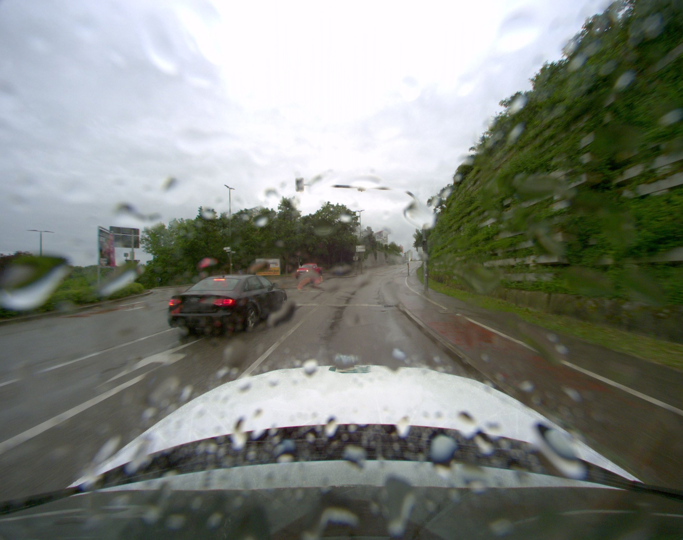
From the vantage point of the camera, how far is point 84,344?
5.37 metres

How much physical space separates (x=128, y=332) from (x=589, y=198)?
509 inches

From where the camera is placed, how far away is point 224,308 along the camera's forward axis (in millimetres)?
5487

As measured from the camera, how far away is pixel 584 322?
6.00 metres

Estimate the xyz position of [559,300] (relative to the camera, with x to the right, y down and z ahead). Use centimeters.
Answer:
(580, 85, 696)

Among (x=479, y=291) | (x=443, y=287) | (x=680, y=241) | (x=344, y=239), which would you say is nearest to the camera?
(x=680, y=241)

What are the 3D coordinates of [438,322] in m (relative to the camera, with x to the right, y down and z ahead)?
(2.35, 1.36, 6.49)

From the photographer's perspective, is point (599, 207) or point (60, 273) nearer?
point (599, 207)

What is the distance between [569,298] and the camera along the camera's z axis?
6659mm

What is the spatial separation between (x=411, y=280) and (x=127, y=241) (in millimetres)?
23968

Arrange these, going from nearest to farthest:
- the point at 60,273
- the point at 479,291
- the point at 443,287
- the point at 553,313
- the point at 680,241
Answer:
the point at 680,241 < the point at 553,313 < the point at 479,291 < the point at 443,287 < the point at 60,273

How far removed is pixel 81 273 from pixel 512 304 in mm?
86150

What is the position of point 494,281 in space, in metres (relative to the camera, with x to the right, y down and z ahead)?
(6.25, 0.53, 10.77)

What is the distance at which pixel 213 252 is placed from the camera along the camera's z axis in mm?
37927

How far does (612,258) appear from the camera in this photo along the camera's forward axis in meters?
6.27

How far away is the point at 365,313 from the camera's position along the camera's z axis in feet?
29.1

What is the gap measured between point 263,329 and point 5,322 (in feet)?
25.3

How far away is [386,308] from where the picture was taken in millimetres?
9843

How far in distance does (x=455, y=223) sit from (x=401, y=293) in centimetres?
839

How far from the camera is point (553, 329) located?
561 centimetres

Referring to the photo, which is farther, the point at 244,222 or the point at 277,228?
the point at 277,228

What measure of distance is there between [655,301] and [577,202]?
4.02 m

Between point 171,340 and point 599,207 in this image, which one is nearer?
point 171,340
